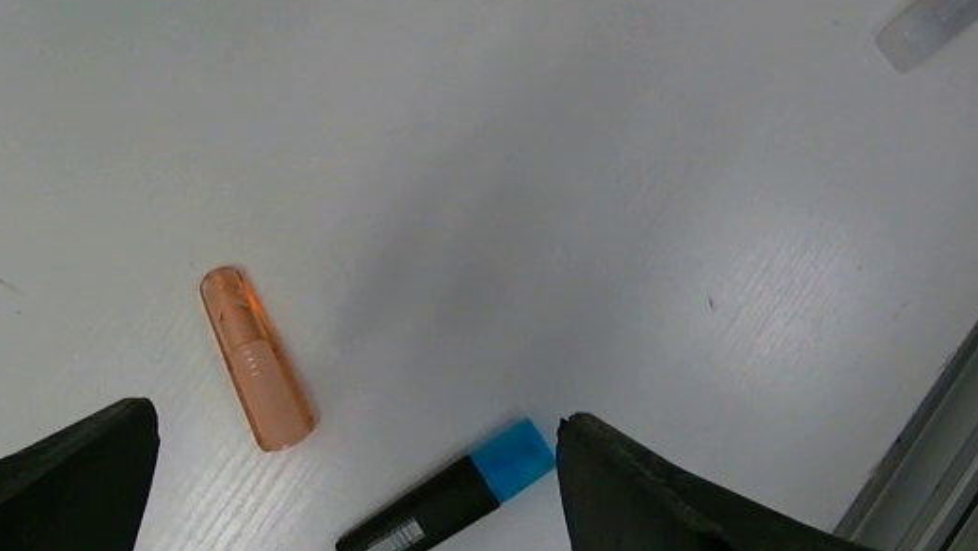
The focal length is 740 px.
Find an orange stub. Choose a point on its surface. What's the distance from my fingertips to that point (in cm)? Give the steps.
Where the fingertips would meet: at (352, 424), depth ≈ 14.9 cm
Orange stub: at (272, 395), depth ≈ 32.7 cm
Ahead = object depth - fingertip depth = 32.7 - 14.9 = 17.8 cm
Right of the fingertips ≈ -4.3 cm
Down from the fingertips ≈ 0.7 cm
Total distance = sqrt(ahead^2 + right^2 + down^2) = sqrt(17.8^2 + (-4.3)^2 + 0.7^2) = 18.3 cm
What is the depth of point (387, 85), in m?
0.341
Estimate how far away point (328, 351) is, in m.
0.339
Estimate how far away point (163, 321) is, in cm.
33.7
